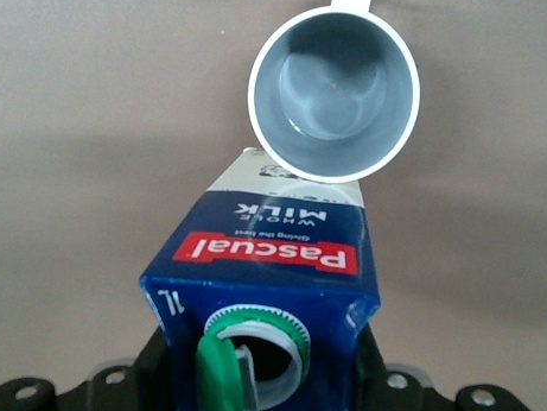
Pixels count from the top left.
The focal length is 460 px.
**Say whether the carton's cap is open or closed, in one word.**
Open

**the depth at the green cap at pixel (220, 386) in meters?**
0.119

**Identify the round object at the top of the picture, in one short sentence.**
It is a cup with a white rim, seen from above.

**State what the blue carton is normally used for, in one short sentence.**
It is normally used for storing and pouring milk.

